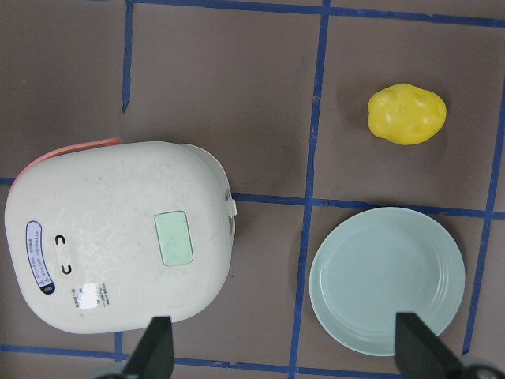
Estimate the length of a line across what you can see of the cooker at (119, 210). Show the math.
Physical size ≈ 17.0 cm
Endpoints: (110, 139), (135, 327)
Size in the image = sqrt((135 - 110)^2 + (327 - 139)^2) = 190 px
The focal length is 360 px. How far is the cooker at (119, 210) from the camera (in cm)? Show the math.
Depth = focal length * physical size / size in the image = 360 * 17.0 / 190 = 32.2 cm
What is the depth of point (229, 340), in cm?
50.7
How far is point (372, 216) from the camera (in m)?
0.464
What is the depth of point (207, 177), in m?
0.309
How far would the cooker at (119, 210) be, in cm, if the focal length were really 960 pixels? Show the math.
Depth = focal length * physical size / size in the image = 960 * 17.0 / 190 = 85.9 cm
